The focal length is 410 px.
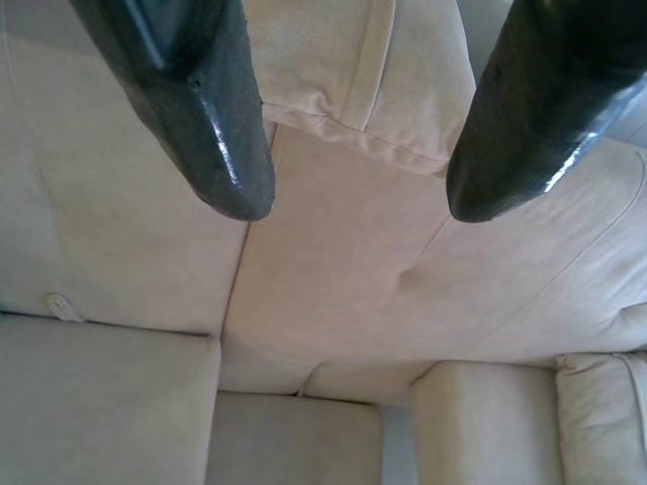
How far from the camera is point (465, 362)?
2.849ft

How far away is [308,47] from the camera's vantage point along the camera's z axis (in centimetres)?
31.4

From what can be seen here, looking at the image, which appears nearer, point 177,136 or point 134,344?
point 177,136

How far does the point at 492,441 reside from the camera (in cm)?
83.7

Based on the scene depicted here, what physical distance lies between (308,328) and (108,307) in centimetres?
41.6

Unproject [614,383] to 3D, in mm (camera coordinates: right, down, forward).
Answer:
(612, 307, 863)

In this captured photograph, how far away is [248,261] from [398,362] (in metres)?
0.417

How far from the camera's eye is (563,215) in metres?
0.671

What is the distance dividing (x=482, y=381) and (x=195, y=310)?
2.011 feet

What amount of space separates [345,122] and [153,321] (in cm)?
70.9

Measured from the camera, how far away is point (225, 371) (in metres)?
0.951

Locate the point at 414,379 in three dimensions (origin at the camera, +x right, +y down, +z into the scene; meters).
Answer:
(0.205, 0.318, 0.920)

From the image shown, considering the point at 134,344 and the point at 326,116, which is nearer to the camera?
the point at 326,116

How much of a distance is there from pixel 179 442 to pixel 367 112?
780mm

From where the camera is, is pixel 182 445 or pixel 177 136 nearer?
pixel 177 136

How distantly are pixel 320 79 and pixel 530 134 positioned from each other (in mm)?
281

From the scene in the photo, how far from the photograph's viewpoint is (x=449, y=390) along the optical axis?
2.766 feet

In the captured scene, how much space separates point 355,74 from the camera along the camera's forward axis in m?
0.320

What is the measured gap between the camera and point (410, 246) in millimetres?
694

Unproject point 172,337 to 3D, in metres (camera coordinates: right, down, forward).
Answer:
(-0.327, 0.216, 0.884)

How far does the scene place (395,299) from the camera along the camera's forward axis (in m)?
0.799

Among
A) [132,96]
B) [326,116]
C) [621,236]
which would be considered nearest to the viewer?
[132,96]

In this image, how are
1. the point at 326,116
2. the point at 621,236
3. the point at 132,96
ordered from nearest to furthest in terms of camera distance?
the point at 132,96 → the point at 326,116 → the point at 621,236
